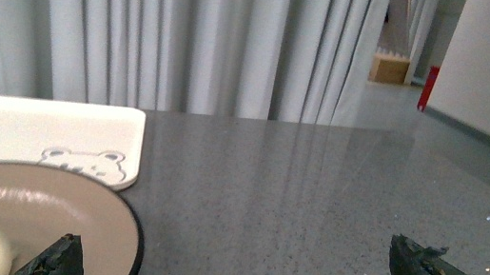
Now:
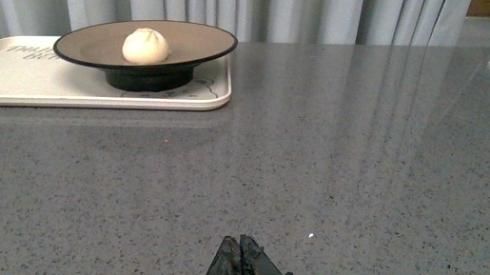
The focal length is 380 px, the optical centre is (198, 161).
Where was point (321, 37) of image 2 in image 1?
[237, 110]
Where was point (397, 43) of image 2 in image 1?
[304, 120]
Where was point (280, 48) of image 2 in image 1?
[196, 120]
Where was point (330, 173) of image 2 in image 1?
[223, 271]
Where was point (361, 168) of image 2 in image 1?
[253, 264]
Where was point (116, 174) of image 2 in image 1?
hidden
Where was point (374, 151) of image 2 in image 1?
[268, 244]
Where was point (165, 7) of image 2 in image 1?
[86, 71]
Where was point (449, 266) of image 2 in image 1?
out of view
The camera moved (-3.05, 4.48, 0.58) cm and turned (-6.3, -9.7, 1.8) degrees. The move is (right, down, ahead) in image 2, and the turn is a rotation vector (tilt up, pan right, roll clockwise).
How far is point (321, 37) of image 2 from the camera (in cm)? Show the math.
Same point in image 1: (237, 110)
Lens distortion: small
With the camera's turn undone = (237, 110) rotated by (6.3, 9.7, -1.8) degrees = (303, 62)
Parallax in y = 62 - 37 = 25 px
Pixels from centre = 62 - 161 = -99 px
Depth = (focal length * move down - pixels from centre * move ahead) / parallax = (380 * 4.48 - (-99) * 0.58) / 25 = (1702.4 - (-57.42)) / 25 = 1759.82 / 25 = 70.4 cm
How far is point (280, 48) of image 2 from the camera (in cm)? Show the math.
Same point in image 1: (196, 120)
Lens distortion: small
With the camera's turn undone = (196, 120) rotated by (6.3, 9.7, -1.8) degrees = (260, 75)
Parallax in y = 75 - 48 = 27 px
Pixels from centre = 75 - 161 = -86 px
Depth = (focal length * move down - pixels from centre * move ahead) / parallax = (380 * 4.48 - (-86) * 0.58) / 27 = (1702.4 - (-49.88)) / 27 = 1752.28 / 27 = 64.9 cm
